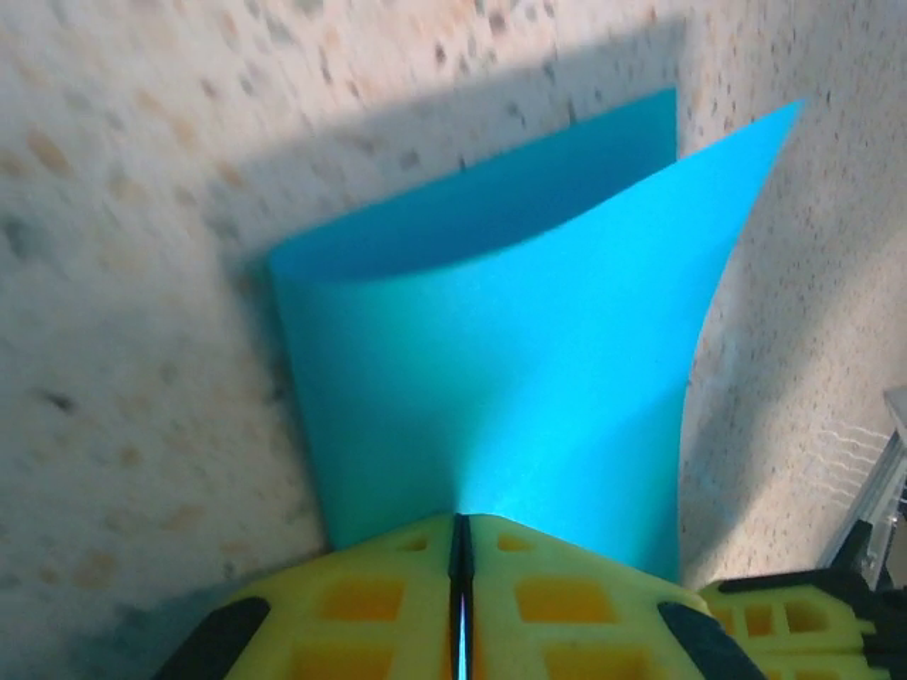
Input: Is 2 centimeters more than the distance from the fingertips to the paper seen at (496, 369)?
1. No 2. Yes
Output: 1.
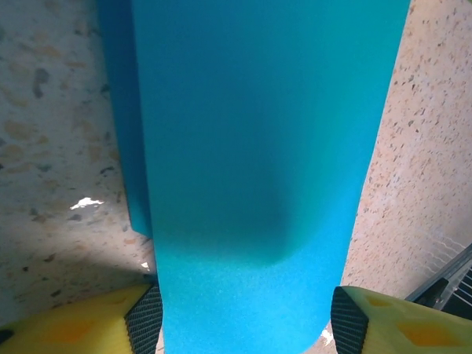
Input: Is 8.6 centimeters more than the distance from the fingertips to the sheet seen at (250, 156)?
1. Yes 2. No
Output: 1.
